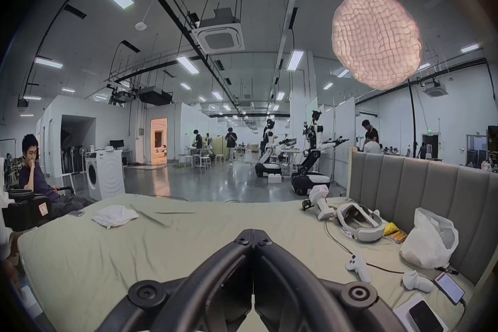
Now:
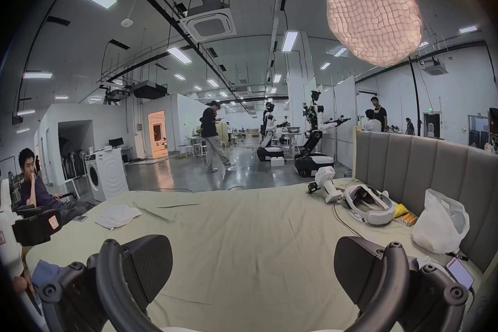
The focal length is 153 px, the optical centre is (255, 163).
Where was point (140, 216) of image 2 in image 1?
[137, 218]
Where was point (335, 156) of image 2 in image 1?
[332, 176]
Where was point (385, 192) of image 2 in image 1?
[376, 211]
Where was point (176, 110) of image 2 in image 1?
[179, 118]
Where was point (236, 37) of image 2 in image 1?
[244, 52]
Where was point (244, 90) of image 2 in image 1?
[248, 105]
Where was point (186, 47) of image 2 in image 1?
[194, 58]
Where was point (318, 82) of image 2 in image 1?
[320, 101]
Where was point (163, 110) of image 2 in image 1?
[166, 118]
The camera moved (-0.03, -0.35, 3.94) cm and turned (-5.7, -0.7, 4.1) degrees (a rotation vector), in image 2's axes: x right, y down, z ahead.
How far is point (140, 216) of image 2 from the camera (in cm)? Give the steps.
In image 1: (137, 218)
Lens distortion: too large to triangulate
Depth ~ 64.4 cm
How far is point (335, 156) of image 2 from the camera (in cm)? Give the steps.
In image 1: (332, 176)
Lens distortion: too large to triangulate
Depth ~ 324.8 cm
